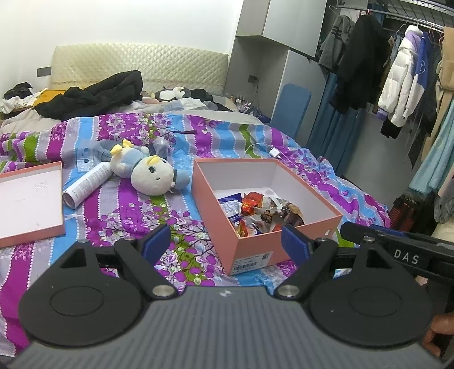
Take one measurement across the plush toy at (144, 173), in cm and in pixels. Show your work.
Physical size ~ 11.8 cm
Opposite edges: (135, 189), (157, 155)
Apparent size = sqrt((157 - 135)**2 + (189 - 155)**2) = 40 px
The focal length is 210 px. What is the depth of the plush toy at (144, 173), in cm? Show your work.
Distance from the camera = focal length * physical size / apparent size = 210 * 11.8 / 40 = 62.0 cm
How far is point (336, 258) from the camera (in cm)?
8.6
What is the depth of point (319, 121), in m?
2.490
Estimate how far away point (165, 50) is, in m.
1.750
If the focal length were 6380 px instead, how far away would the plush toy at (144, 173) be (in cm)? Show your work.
Distance from the camera = focal length * physical size / apparent size = 6380 * 11.8 / 40 = 1882.1 cm
